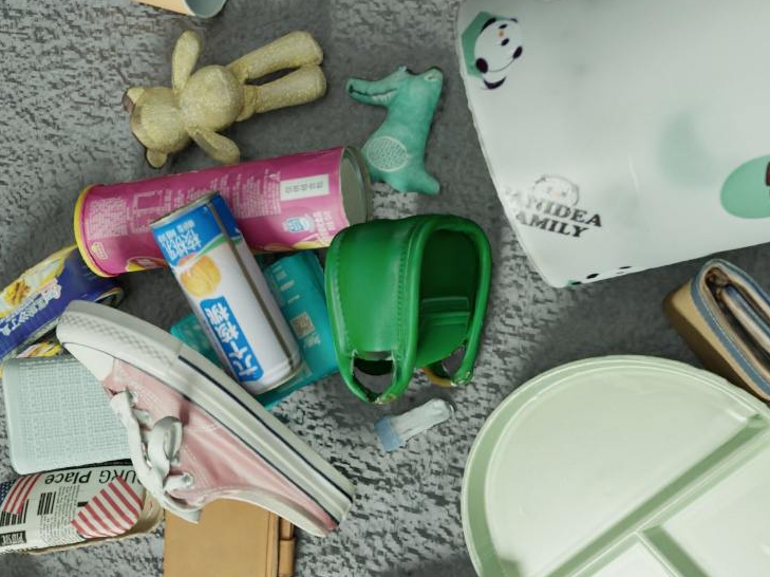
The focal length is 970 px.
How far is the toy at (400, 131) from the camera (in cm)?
69.7
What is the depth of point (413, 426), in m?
0.685
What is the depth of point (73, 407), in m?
0.714
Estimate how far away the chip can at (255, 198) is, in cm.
70.6
